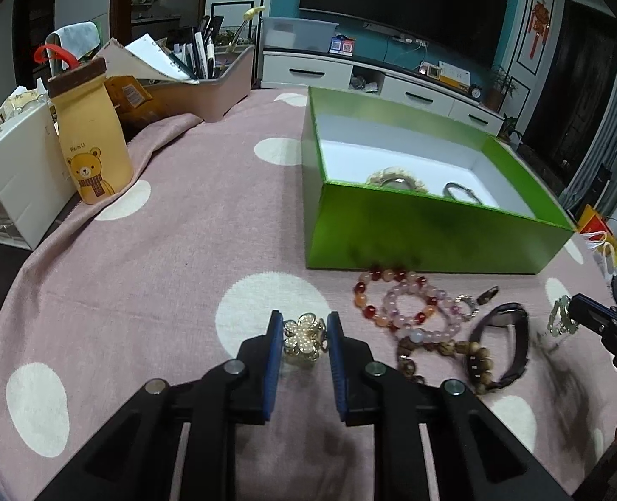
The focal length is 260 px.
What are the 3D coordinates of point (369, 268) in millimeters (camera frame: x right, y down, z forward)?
(44, 13, 185)

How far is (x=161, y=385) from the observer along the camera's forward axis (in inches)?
2.52

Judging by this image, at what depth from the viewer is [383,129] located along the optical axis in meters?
0.297

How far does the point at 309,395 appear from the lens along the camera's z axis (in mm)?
126

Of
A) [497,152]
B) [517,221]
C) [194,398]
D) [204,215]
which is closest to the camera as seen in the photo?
[194,398]

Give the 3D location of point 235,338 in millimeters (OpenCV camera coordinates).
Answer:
(-43, 51, 142)

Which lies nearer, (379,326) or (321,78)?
(379,326)

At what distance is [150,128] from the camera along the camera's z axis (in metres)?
0.262

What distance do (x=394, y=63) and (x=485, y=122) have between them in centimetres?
91.6

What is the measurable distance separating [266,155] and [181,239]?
142 mm

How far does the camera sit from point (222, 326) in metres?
0.145

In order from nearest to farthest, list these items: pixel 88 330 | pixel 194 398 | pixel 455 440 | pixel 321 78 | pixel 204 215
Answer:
pixel 455 440 → pixel 194 398 → pixel 88 330 → pixel 204 215 → pixel 321 78

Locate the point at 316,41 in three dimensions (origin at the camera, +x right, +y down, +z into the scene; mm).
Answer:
(63, -1372, 1305)

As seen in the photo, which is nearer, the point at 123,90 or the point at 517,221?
the point at 517,221

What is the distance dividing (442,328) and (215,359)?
14.6 cm

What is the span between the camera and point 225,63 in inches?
13.40

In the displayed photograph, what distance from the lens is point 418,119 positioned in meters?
0.284

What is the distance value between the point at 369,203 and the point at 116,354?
0.175 m

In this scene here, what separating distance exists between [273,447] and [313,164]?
172mm

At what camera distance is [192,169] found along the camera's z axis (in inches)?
9.55

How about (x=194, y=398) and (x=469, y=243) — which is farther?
(x=469, y=243)

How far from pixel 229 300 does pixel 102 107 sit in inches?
8.29

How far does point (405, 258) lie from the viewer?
0.176 m
